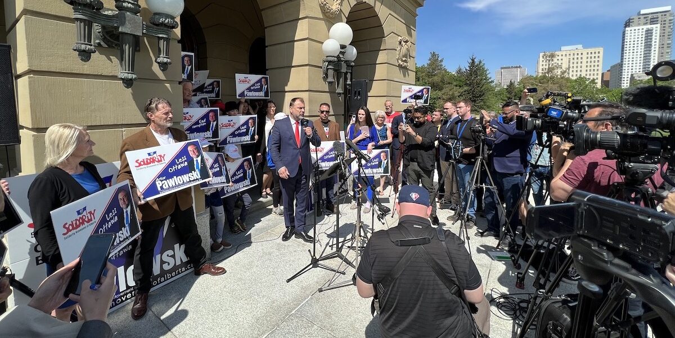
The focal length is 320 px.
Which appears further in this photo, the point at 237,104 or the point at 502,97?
the point at 502,97

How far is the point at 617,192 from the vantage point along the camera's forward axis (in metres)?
2.24

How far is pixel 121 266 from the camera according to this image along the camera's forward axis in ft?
10.7

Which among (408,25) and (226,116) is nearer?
(226,116)

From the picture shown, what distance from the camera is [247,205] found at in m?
5.44

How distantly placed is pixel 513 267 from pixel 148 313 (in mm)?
4283

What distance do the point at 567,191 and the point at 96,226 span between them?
3.78m

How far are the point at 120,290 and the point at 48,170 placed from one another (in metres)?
1.49

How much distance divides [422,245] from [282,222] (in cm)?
418

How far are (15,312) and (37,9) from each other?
129 inches

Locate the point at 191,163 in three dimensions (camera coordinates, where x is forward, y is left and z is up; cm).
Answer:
(346, 158, 6)

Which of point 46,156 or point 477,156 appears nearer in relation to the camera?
point 46,156

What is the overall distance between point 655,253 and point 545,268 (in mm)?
2773

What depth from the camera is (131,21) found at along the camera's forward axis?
10.5 feet

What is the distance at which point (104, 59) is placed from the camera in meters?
3.45

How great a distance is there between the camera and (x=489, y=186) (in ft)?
16.3

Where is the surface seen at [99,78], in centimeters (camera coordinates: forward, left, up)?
(344, 256, 97)

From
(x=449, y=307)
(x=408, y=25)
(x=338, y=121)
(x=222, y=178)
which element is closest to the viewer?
(x=449, y=307)

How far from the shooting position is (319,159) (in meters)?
5.79

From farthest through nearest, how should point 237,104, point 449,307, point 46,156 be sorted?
1. point 237,104
2. point 46,156
3. point 449,307

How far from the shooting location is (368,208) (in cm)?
658

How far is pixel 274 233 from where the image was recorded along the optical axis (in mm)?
5250

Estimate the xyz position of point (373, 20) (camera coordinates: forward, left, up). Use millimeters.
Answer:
(10297, -1168, 4770)
